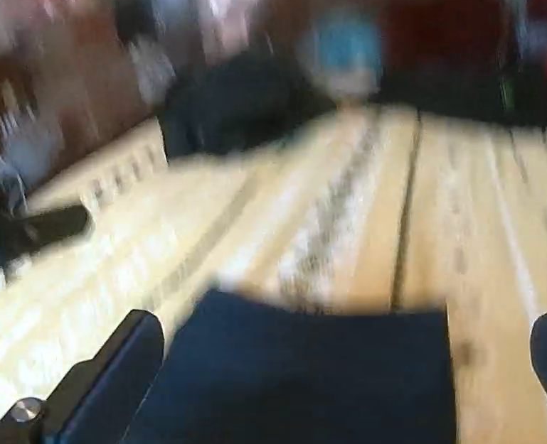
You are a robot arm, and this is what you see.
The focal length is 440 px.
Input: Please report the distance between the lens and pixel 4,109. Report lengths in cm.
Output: 175.3 cm
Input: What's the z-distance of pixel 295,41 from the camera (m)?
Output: 2.364 m
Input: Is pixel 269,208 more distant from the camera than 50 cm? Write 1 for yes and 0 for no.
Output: 1
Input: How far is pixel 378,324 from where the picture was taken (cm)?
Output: 46.7 cm
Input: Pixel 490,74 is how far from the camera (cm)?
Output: 108.9 cm
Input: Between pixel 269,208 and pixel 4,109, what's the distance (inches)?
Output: 65.4 in
